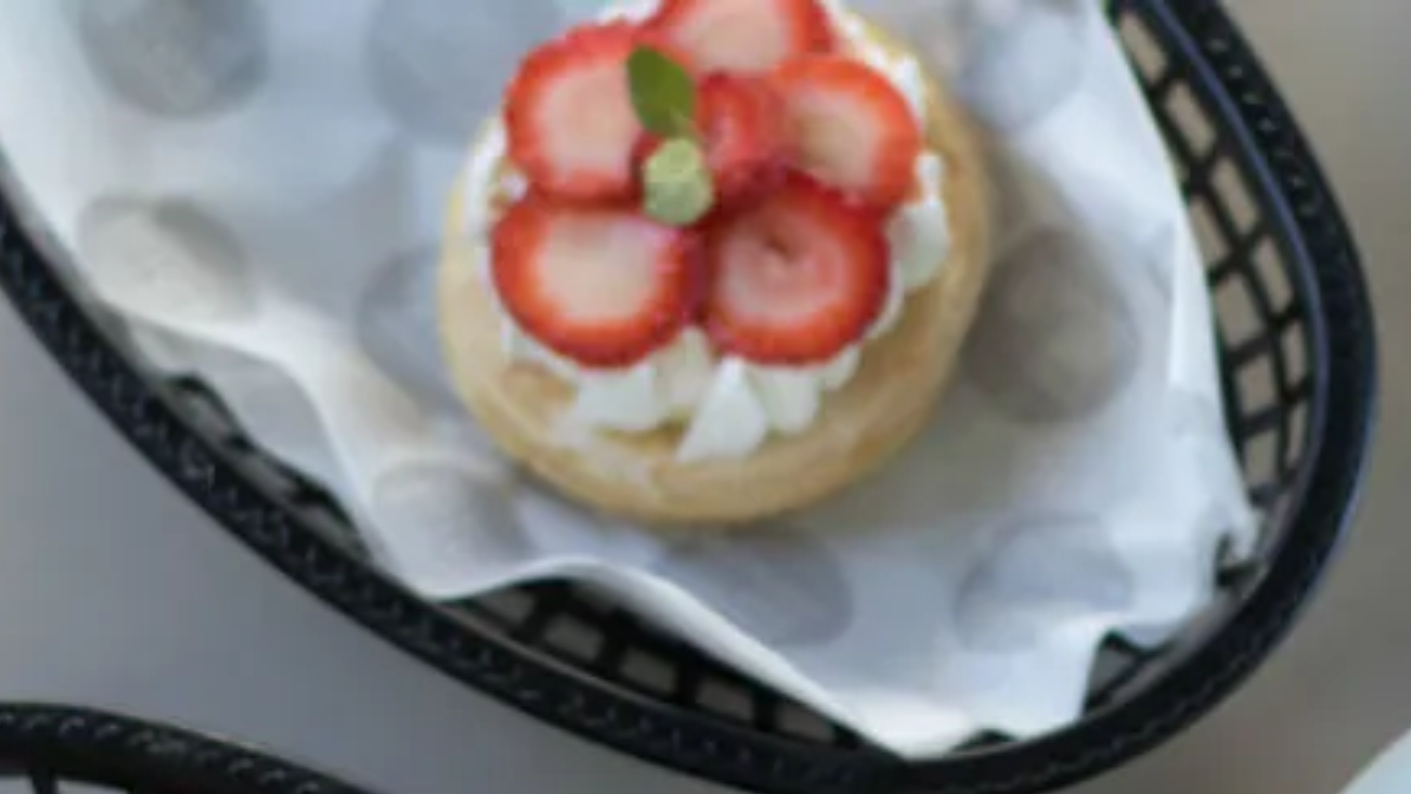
Find the distance between the sliced strawberry near (x=596, y=281) and the pastry base near (x=778, y=460).
1.5in
How far does the pastry base near (x=778, y=460) lie from the point of view of this shot?
25.3in
Can you estimate how far point (x=1376, y=603) is from point (x=4, y=593)?
8.1in
Tell me the distance from the viewpoint to point (x=303, y=658).
26.0in
How far away from the viewer does the sliced strawberry near (x=596, y=281) sit?
25.3in
If I'm looking through this camera, how far away is point (x=4, y=593)?
26.2in
Distance, point (x=755, y=56) to point (x=303, y=658)?
4.4in
